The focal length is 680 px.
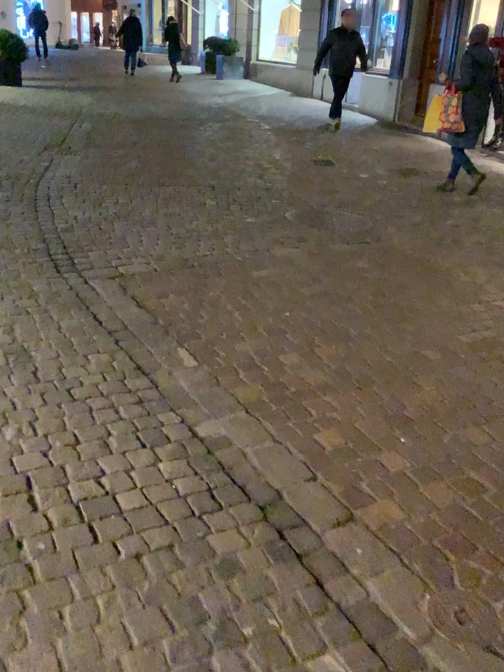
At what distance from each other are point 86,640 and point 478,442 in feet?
5.12

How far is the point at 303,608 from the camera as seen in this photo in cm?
172

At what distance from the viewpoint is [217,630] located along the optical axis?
1.63 m

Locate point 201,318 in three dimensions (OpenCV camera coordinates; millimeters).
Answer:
(-253, -89, 3409)

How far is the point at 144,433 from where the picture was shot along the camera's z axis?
2416mm

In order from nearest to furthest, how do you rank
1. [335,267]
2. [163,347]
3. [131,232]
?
[163,347] → [335,267] → [131,232]

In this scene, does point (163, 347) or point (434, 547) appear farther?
point (163, 347)

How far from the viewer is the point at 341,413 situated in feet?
8.59

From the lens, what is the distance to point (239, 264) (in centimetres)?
421

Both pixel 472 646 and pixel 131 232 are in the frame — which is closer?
pixel 472 646

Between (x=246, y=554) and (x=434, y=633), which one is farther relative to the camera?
(x=246, y=554)

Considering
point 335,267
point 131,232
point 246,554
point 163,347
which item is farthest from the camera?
point 131,232

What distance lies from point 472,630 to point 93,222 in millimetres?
3887

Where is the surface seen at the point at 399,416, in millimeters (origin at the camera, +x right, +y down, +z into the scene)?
(573, 316, 2620)

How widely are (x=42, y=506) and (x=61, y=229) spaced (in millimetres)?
3002

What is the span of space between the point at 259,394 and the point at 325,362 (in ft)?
1.42

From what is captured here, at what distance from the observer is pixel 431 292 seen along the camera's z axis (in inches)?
157

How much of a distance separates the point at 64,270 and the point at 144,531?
2.33 meters

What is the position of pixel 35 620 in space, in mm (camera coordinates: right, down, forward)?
(-513, 677, 1605)

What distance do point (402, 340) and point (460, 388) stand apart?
1.62 feet

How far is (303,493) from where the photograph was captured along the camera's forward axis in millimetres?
2165

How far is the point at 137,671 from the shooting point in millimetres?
1501

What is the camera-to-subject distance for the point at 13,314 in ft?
10.8
